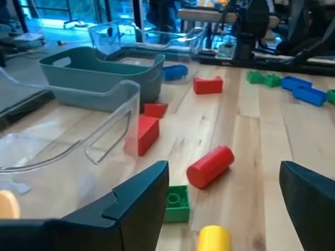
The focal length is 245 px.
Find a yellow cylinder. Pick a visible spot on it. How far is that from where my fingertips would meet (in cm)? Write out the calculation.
Where the fingertips would meet: at (225, 174), depth ≈ 11.0 cm
Yellow cylinder: at (213, 245), depth ≈ 19.3 cm
Ahead = object depth − fingertip depth = 19.3 − 11.0 = 8.3 cm
Right of the fingertips ≈ -0.2 cm
Down from the fingertips ≈ 7.1 cm
Distance = √(ahead² + right² + down²) = √(8.3² + (-0.2)² + 7.1²) = 10.9 cm
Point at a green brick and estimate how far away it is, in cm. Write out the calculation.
Position in the image: (177, 204)
Opposite edges: (176, 222), (179, 186)
Apparent size = √((179 − 176)² + (222 − 186)²) = 36 px
Real size ≈ 3.6 cm
Distance from the camera = focal length × real size ÷ apparent size = 245 × 3.6 ÷ 36 = 24.5 cm
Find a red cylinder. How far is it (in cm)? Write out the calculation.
Position in the image: (210, 166)
Opposite edges: (202, 157), (218, 177)
Apparent size = √((218 − 202)² + (177 − 157)²) = 26 px
Real size ≈ 3.1 cm
Distance from the camera = focal length × real size ÷ apparent size = 245 × 3.1 ÷ 26 = 29.2 cm
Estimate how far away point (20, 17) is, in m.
3.716
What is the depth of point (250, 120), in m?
0.437
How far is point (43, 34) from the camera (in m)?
3.786
